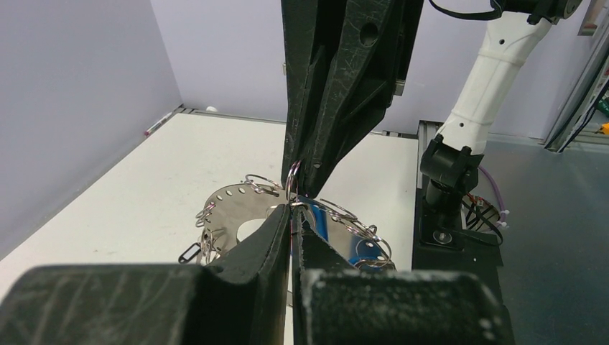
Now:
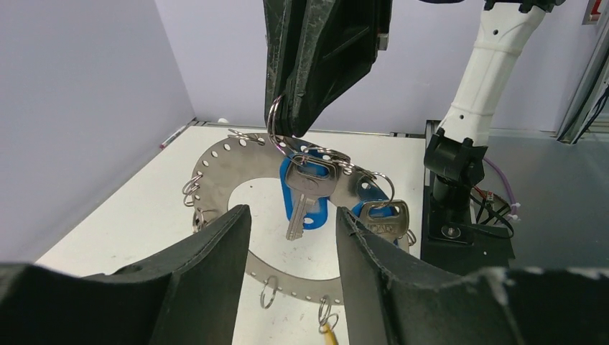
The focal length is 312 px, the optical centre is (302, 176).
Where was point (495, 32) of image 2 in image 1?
[502, 42]
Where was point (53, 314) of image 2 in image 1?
on the gripper
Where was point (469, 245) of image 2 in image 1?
[459, 251]
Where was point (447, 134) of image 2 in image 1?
[445, 141]
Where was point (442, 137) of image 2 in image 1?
[440, 144]
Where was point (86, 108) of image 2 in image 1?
[66, 90]
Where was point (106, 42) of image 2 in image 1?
[89, 20]
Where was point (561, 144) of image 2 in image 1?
[548, 152]
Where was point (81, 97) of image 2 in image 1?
[60, 79]
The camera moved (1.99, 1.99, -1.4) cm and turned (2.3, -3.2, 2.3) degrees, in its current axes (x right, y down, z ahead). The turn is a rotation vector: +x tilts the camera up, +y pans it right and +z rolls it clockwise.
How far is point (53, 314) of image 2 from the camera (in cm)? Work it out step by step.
Same point in image 1: it moves with the camera, so can't triangulate
Estimated depth ≈ 3.7 cm
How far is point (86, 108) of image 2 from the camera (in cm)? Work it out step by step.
Same point in image 1: (66, 90)
Lens distortion: small
With the camera's turn undone = (66, 90) rotated by (-2.3, 3.2, -2.3) degrees = (92, 115)
Disparity in y = 115 - 108 = 7 px, too small to triangulate
Estimated depth ≈ 70.7 cm
